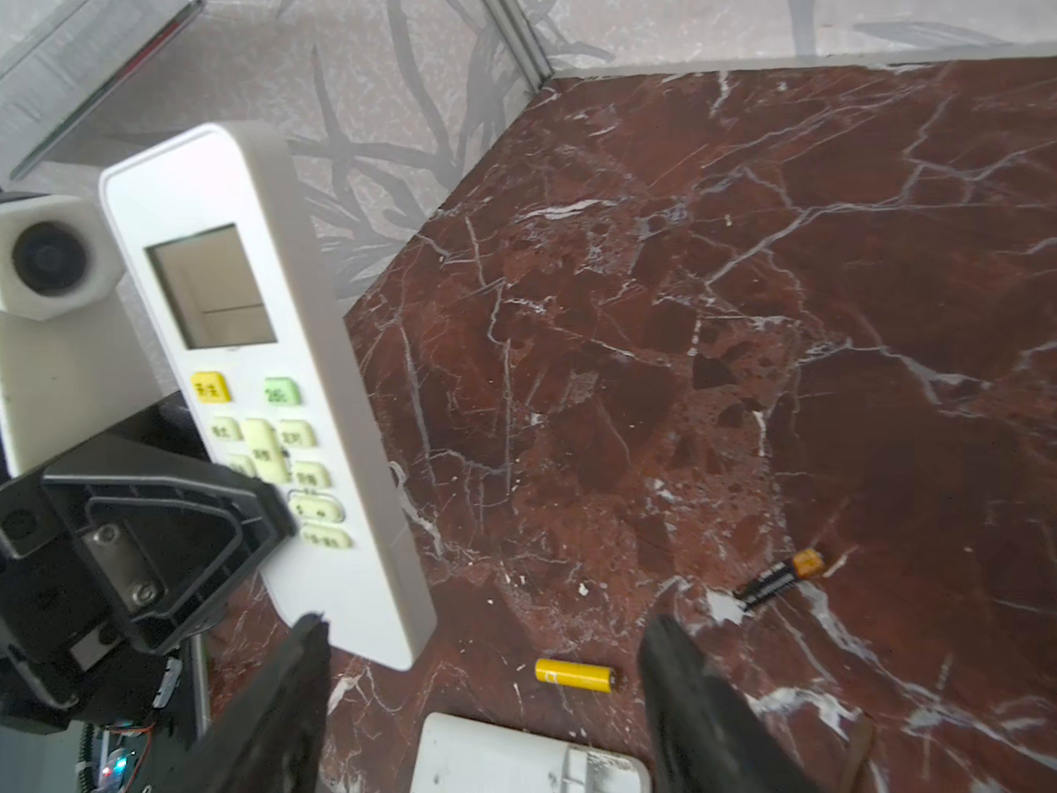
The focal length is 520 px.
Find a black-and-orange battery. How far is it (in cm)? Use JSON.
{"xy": [806, 565], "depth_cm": 24.1}
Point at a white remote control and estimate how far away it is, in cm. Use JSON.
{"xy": [202, 200], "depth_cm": 10.9}
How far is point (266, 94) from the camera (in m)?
0.638
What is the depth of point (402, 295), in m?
0.627
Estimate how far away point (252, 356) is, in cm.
11.9
